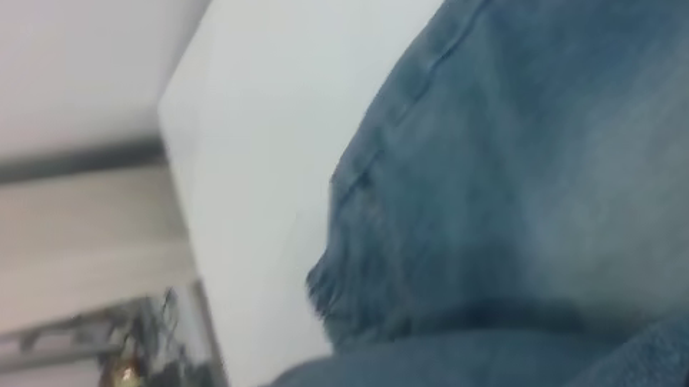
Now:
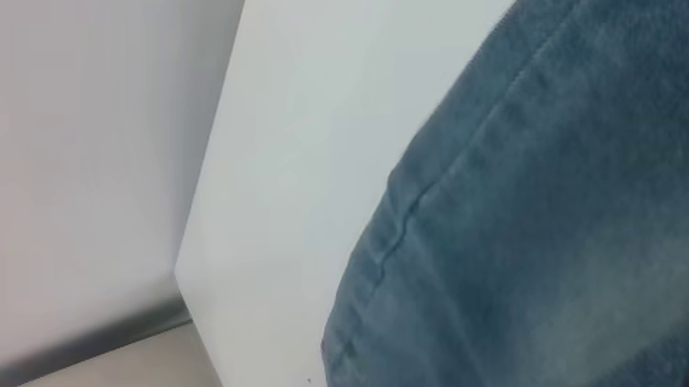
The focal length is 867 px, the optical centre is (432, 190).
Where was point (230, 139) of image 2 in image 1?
out of view
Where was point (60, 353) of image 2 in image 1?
[27, 169]
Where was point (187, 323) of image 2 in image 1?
[159, 167]
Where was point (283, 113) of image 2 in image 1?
out of view
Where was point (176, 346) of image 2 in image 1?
[145, 186]
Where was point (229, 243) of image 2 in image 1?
[234, 71]
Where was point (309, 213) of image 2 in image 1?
[342, 28]
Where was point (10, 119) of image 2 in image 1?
out of view
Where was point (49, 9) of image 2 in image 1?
out of view
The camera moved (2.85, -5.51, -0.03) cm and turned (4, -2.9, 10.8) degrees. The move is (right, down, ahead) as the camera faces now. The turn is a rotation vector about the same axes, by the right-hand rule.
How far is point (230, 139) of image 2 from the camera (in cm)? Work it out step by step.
Match in image 1: out of view, so can't triangulate
Depth ≈ 52.4 cm
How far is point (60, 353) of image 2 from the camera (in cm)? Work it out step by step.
Match in image 1: (27, 169)
Lens distortion: small
Without the rotation = (27, 169) rotated by (-4, 2.9, -10.8) degrees = (86, 300)
Shift in y = 300 - 353 = -53 px
Pixels from centre = 300 - 190 = 110 px
Depth = (focal length * move down - pixels from centre * move ahead) / shift = (867 * (-5.51) - 110 * (-0.03)) / (-53) = (-4777.17 - (-3.3)) / (-53) = -4773.87 / (-53) = 90.1 cm
